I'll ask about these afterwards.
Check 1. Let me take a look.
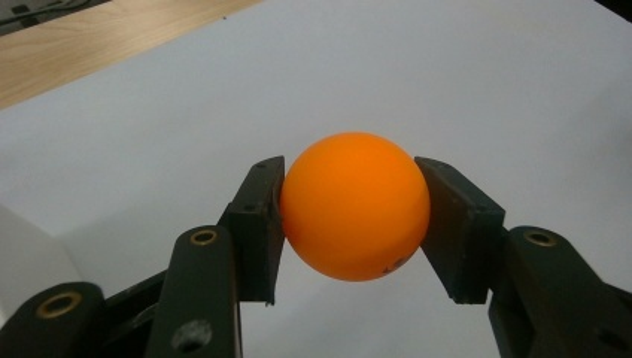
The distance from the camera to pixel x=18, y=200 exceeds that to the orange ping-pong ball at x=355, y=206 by 0.130 metres.
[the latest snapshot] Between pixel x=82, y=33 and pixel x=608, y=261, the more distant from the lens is pixel x=82, y=33.
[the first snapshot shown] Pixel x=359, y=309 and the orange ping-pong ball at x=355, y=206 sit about 0.143 metres from each other.
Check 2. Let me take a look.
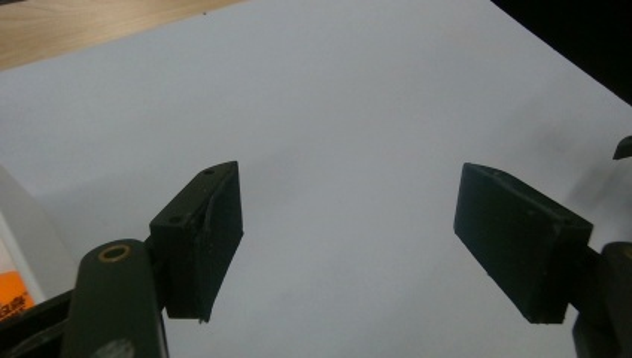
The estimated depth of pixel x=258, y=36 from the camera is 0.329 metres.
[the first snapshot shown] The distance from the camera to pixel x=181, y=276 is 0.061 metres.
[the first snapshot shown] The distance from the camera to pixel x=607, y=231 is 0.250 metres.
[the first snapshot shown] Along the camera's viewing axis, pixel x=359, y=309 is 0.202 metres out.
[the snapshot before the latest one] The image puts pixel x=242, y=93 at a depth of 0.267 metres.
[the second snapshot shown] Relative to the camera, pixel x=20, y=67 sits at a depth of 0.254 metres.
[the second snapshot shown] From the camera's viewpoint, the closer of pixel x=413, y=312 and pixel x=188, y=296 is pixel x=188, y=296.
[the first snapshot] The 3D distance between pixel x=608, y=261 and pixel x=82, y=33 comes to 0.483 metres.
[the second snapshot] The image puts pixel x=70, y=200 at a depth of 0.216 metres.
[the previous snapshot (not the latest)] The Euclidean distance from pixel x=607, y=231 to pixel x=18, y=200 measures 0.426 metres.
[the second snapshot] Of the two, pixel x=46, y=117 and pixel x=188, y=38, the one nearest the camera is pixel x=46, y=117.
